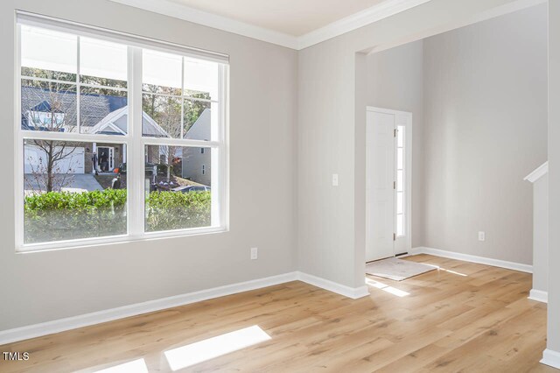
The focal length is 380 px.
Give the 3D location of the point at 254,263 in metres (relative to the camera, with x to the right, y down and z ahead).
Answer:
(-0.28, 0.84, 4.17)

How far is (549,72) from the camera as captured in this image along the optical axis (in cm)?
251

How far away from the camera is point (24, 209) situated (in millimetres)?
2953

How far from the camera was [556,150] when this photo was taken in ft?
8.15

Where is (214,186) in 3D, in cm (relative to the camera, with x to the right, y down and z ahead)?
(-67, 0, 396)

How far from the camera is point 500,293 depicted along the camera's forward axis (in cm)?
399

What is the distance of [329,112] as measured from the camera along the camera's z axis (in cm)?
412

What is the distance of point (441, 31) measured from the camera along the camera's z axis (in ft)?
10.7

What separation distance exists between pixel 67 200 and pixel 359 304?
108 inches

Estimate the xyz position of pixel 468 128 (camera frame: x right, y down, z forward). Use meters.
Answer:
(2.65, -0.82, 5.40)

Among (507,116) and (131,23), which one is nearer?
(131,23)

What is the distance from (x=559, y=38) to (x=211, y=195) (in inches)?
122

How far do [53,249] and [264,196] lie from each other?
205cm

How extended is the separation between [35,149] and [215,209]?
167 cm

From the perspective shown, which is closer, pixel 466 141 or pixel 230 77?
pixel 230 77

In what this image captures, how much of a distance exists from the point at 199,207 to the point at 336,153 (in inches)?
59.9

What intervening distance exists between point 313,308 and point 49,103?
2.83 metres

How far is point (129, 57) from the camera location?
3389mm

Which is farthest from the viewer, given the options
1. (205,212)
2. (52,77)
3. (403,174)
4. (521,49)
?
(403,174)

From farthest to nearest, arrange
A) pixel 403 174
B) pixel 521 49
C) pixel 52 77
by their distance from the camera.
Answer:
pixel 403 174, pixel 521 49, pixel 52 77

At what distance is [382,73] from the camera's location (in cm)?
544

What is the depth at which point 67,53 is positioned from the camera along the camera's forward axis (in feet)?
10.2
